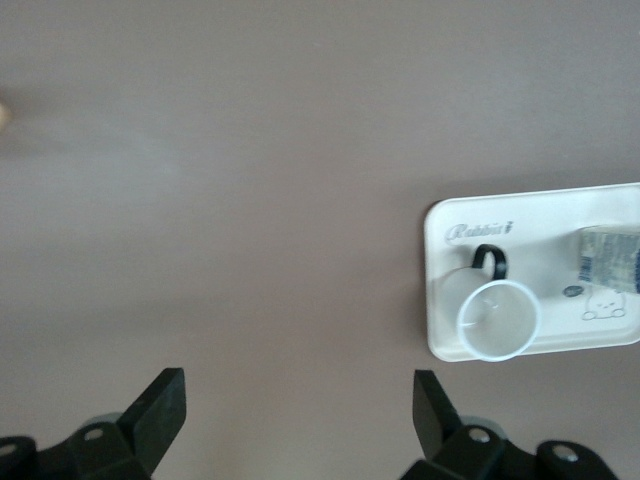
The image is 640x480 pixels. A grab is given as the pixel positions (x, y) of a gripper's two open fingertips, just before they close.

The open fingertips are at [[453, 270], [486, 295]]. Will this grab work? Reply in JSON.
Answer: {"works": true}

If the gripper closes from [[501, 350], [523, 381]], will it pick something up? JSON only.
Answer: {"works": false, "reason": "finger_hits_object"}

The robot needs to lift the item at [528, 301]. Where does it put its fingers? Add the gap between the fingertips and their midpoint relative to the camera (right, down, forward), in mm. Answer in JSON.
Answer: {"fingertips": [[436, 328], [468, 316]], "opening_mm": 41, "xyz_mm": [156, 95, 468]}

